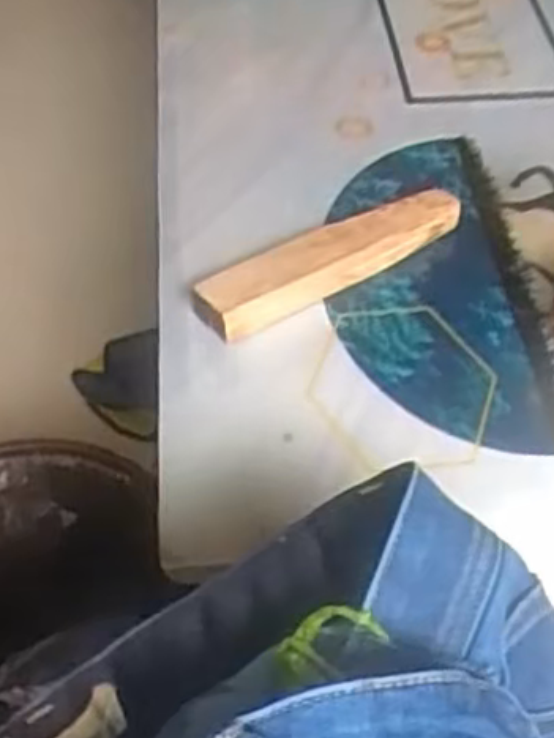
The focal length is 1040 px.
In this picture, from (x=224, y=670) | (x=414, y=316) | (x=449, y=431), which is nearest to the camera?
(x=224, y=670)

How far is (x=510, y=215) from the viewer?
32.81 inches

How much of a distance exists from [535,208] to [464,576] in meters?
0.529

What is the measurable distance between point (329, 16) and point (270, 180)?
290 mm

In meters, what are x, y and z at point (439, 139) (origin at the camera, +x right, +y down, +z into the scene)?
(0.138, -0.190, 0.903)

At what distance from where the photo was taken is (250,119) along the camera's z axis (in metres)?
0.921

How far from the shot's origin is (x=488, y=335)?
73.4 centimetres

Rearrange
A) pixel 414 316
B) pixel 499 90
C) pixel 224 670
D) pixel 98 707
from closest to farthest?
pixel 98 707, pixel 224 670, pixel 414 316, pixel 499 90

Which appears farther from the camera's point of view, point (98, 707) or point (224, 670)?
point (224, 670)

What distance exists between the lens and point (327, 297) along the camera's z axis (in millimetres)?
757

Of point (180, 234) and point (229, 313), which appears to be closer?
point (229, 313)

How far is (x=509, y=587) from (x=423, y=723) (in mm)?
86

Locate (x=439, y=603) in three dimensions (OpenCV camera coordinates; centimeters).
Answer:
(5.9, 8.5, 36.6)

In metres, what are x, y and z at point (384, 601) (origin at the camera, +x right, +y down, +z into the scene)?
(0.039, 0.085, 0.368)

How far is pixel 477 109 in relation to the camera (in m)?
0.962

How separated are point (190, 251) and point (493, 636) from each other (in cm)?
49.8

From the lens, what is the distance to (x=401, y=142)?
932 mm

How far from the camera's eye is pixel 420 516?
38.0 centimetres

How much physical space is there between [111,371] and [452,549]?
874 mm

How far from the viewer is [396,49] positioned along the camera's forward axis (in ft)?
3.292

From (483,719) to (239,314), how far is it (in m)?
0.443

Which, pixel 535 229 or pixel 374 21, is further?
pixel 374 21

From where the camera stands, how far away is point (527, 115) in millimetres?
976
